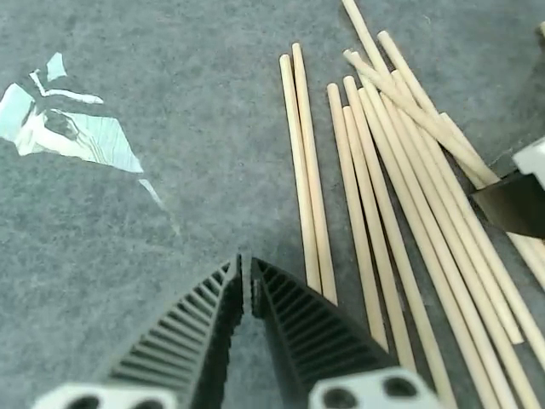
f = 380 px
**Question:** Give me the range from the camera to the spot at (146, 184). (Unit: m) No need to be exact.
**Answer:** Close to 0.18 m.

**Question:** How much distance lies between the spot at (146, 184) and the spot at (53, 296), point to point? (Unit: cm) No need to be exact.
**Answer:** My estimate is 6 cm.

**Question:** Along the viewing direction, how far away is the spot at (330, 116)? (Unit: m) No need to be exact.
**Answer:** 0.20 m, roughly.

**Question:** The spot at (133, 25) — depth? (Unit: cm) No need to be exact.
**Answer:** It's 21 cm away.

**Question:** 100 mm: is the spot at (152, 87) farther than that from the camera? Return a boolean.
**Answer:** True

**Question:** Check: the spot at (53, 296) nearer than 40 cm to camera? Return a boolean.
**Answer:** True

